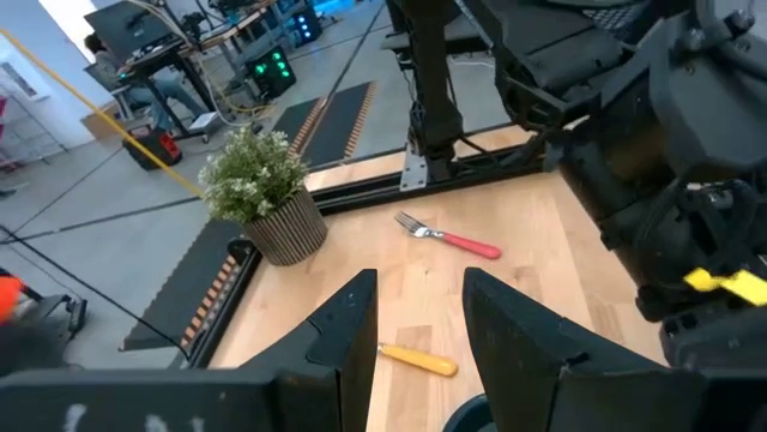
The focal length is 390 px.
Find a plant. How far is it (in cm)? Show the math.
Pixel: (252, 178)
Edges: (206, 202), (288, 149)
Size in the image = √((288 − 206)² + (202 − 149)²) = 98 px
Physical size ≈ 15.9 cm
Depth = focal length × physical size / size in the image = 390 × 15.9 / 98 = 63.3 cm
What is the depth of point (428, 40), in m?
0.505
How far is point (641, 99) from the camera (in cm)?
19.1
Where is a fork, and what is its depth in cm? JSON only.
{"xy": [420, 229], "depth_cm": 64.3}
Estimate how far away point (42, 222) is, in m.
4.132
